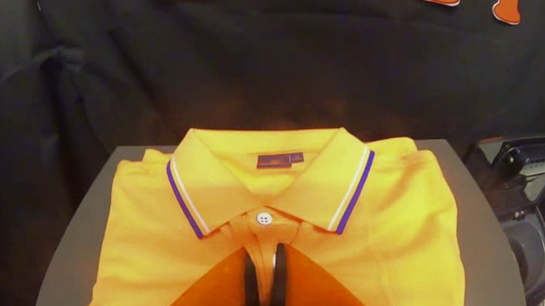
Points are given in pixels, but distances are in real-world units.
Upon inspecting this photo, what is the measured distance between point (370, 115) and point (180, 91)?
1.797 feet

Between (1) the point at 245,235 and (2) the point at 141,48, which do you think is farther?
(2) the point at 141,48

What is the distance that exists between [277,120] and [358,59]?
0.980ft

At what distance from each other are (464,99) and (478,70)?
127 mm

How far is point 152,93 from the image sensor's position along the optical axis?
681 millimetres

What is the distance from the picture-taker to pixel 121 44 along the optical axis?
1.848ft

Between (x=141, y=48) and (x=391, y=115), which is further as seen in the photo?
(x=391, y=115)

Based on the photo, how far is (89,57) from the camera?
524 millimetres

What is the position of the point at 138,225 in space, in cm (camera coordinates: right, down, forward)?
(-10.5, 6.6, 18.2)

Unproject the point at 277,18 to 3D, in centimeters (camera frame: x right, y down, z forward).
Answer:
(1.3, -35.6, 53.8)

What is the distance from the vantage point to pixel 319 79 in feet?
2.16

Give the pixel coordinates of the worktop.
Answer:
[73,265]

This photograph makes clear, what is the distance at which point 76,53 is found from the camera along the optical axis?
1.605 feet

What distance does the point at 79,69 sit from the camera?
1.699 feet

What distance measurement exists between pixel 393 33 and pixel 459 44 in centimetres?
23.3

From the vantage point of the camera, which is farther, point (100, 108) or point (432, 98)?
point (432, 98)

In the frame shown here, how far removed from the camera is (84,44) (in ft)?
1.63

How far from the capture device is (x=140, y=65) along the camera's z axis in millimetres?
615
